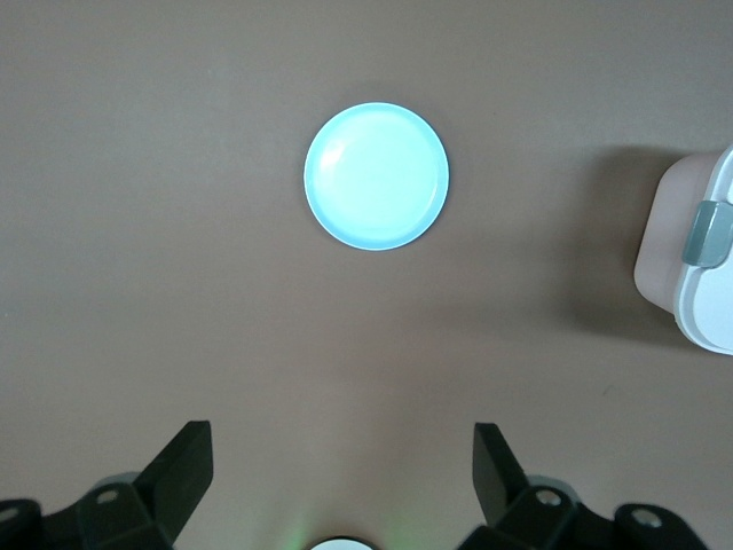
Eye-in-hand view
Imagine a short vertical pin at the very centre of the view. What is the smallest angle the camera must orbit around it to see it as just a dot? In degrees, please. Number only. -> 11
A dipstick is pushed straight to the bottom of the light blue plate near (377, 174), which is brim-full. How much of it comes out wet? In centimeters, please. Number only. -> 0.9
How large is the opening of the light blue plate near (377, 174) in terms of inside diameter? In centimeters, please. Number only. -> 16.9
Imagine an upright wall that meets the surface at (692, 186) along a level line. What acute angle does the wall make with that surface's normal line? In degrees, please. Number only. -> 82
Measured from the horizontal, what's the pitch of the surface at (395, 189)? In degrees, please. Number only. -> 1
